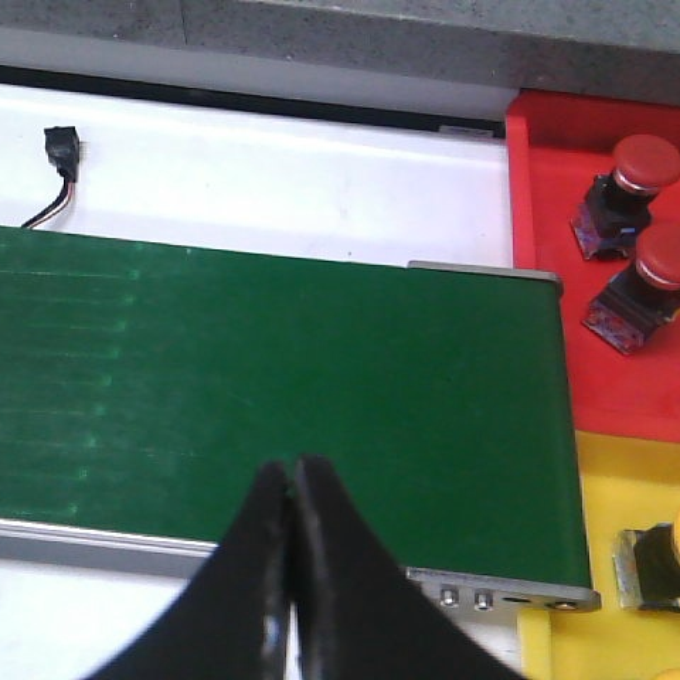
Could you check if the glossy green conveyor belt near [82, 381] is to the left or right of the smooth red tray near [673, 390] in this image?
left
which way would the yellow tray near [636, 480] have to go, left or right, to be in the middle of the frame horizontally?
left
